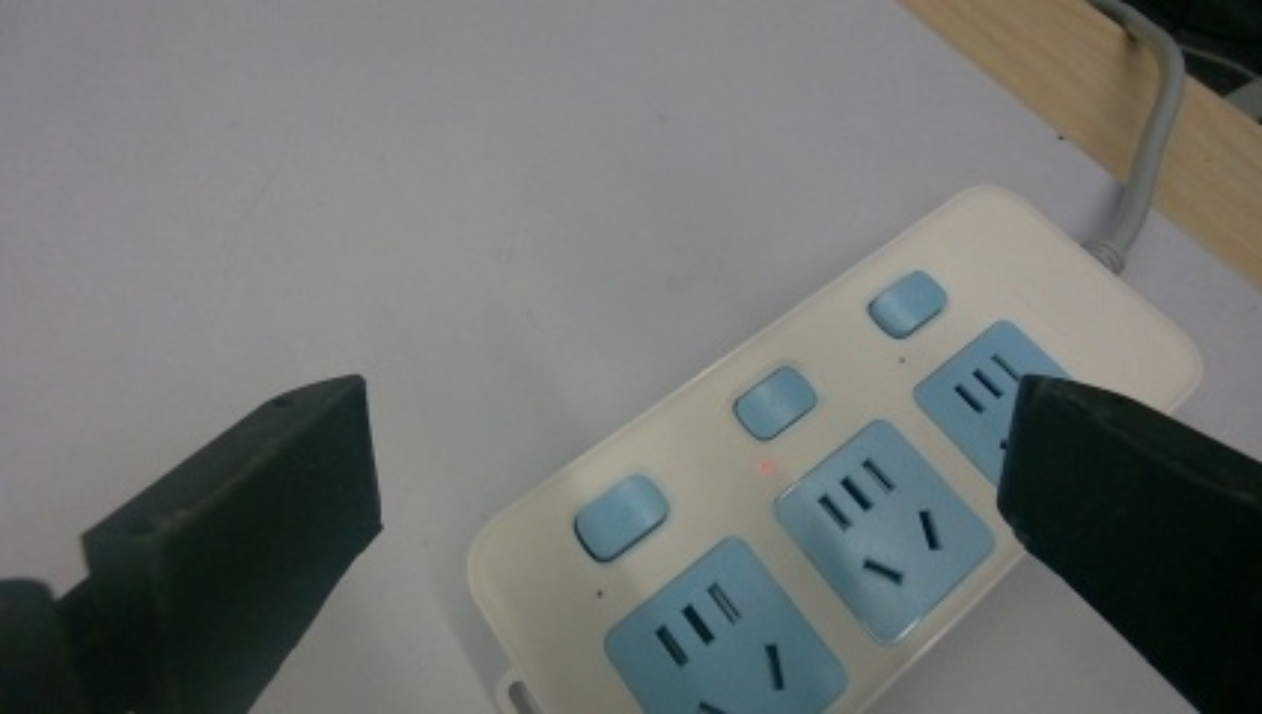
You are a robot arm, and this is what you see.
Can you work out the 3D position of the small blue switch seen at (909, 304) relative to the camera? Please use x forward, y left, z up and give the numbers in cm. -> (15.0, -6.5, 1.2)
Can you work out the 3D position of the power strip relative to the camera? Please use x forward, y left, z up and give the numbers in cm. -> (12.7, -2.3, -4.0)
